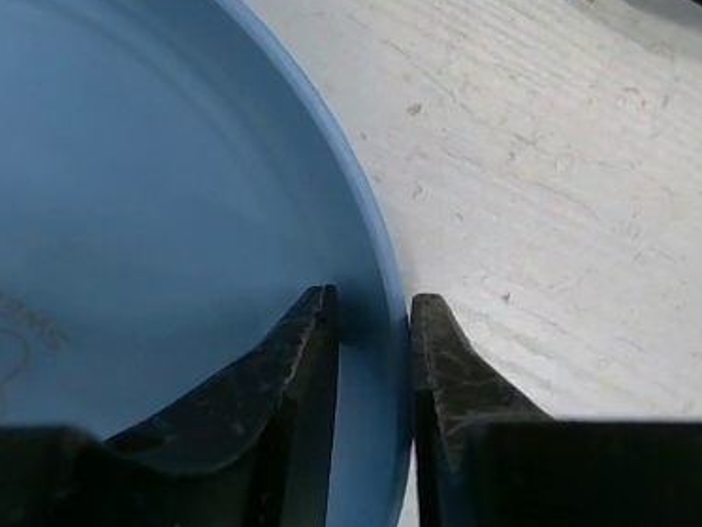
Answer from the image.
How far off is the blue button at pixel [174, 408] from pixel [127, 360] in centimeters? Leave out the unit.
Blue button not found

